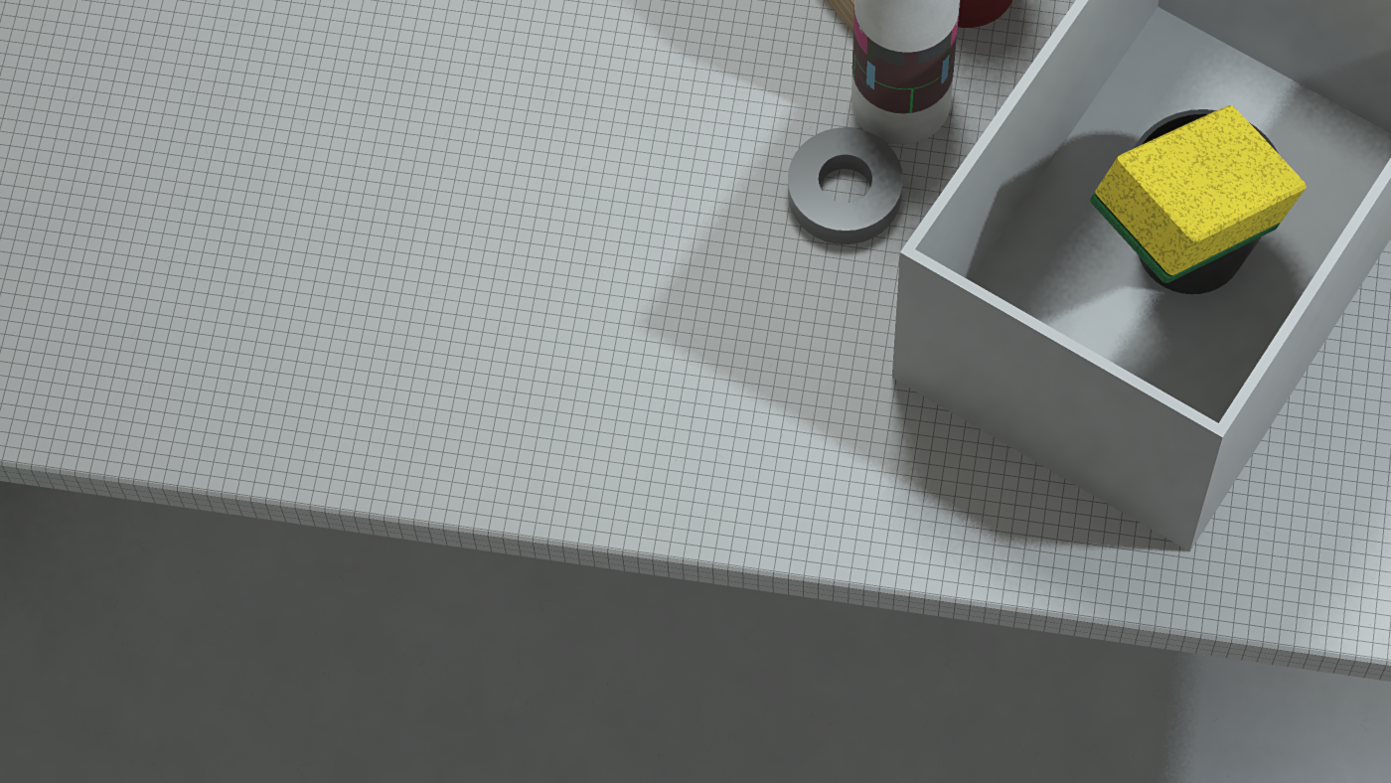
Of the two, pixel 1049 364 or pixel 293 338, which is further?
pixel 293 338

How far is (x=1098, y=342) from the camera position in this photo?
2.104 meters

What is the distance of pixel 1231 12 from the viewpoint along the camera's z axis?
2.146m

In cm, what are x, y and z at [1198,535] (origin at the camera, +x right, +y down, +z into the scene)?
(28.6, 8.2, 205.0)

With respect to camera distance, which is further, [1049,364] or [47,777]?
[47,777]

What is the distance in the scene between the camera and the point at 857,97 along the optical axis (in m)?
2.142

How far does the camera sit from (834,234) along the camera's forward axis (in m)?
2.125

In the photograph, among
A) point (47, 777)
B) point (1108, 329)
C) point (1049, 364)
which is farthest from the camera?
point (47, 777)

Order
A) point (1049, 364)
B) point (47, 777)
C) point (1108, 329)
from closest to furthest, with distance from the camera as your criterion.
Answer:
point (1049, 364)
point (1108, 329)
point (47, 777)

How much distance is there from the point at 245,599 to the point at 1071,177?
843mm

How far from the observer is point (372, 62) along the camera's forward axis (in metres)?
2.193

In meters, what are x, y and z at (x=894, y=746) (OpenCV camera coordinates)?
(0.146, 0.261, 2.651)

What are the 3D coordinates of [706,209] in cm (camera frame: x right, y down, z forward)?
(0.7, -10.9, 214.8)

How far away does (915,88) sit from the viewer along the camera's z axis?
6.883ft

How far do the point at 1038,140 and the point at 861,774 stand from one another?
2.312ft

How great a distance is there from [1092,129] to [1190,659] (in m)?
0.637

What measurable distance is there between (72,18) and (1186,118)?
0.682 m

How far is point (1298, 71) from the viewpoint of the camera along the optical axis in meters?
2.157

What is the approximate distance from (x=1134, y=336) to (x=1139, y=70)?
0.176 metres

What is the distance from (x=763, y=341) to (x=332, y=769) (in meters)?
0.694

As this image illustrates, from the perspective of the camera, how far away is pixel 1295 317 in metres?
1.925

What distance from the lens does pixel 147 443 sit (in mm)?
2097

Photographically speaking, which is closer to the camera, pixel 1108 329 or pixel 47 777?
pixel 1108 329
